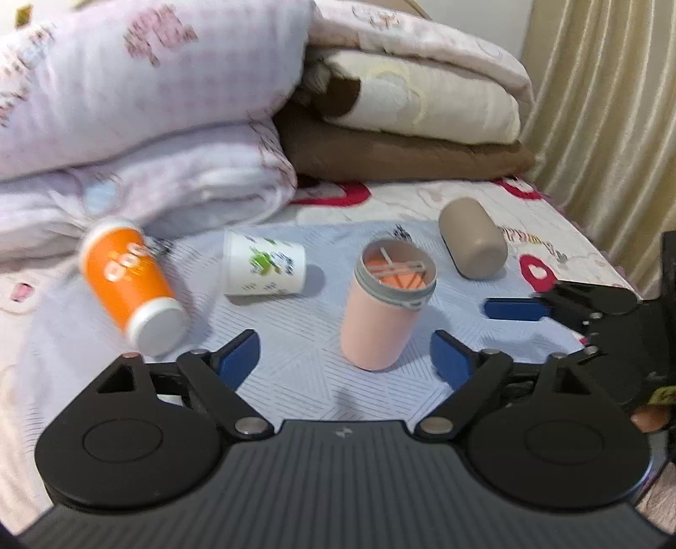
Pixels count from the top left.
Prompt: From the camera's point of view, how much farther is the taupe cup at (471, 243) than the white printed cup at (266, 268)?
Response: About 8.0 centimeters.

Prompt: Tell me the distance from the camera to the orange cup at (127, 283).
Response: About 23.1 centimeters.

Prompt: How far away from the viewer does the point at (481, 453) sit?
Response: About 4.6 centimeters.

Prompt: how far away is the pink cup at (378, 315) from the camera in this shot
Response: About 22.4 centimeters.

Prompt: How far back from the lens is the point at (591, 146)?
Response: About 79.3 centimeters.

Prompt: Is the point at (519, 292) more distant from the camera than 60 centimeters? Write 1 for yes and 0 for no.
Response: 0

